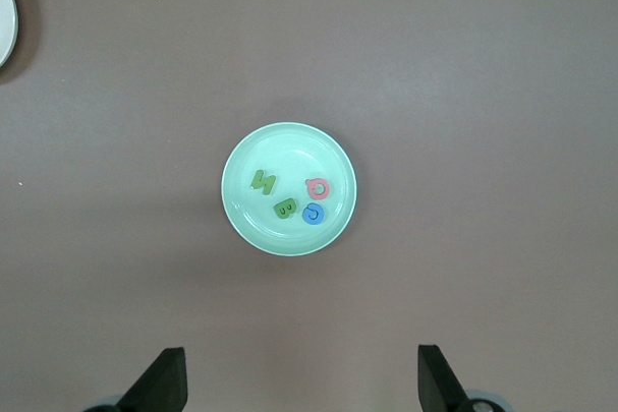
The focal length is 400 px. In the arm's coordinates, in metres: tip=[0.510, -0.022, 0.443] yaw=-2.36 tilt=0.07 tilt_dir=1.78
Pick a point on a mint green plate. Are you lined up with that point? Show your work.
Mint green plate: at (288, 178)
Spot straight below the gripper: (329, 198)
Error right in the image ≈ -0.061 m
Error up in the image ≈ 0.031 m
Image right, in the arm's axes = (cos(yaw), sin(yaw)) = (cos(-2.36), sin(-2.36)) = (-0.710, -0.704)
Image up, in the arm's axes = (-sin(yaw), cos(yaw)) = (0.704, -0.710)
Move = error right × image right + error up × image up = -0.061 × (-0.710, -0.704) + 0.031 × (0.704, -0.710) = (0.065, 0.021) m
Target = tip + move = (0.510, -0.022) + (0.065, 0.021) = (0.575, -0.001) m
Length of the move = √(0.065² + 0.021²) = 0.068 m
Lined up (within 0.02 m)? 0.068 ≥ 0.02, so no
